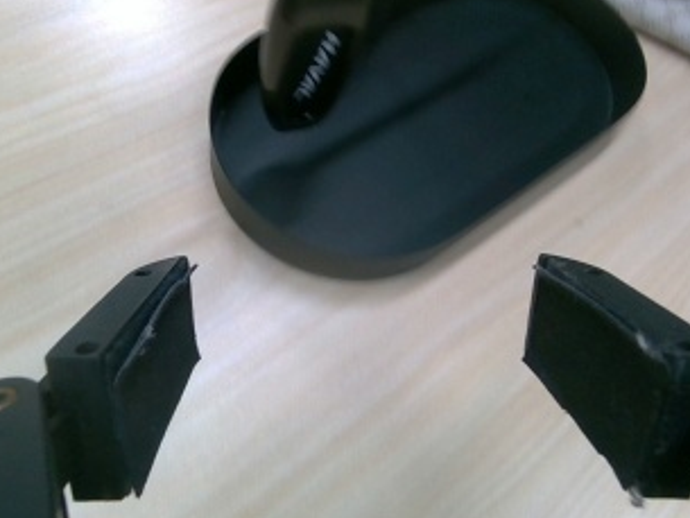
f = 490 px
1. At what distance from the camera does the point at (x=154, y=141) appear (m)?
About 0.255 m.
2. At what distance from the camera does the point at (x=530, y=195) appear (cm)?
About 29.5 cm.
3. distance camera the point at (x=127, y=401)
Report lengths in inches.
About 2.7 in.
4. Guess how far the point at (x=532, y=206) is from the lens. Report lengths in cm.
About 29.2 cm.
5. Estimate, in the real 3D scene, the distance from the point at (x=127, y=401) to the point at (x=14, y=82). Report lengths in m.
About 0.261 m.
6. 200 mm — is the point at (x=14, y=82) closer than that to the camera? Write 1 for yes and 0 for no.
0
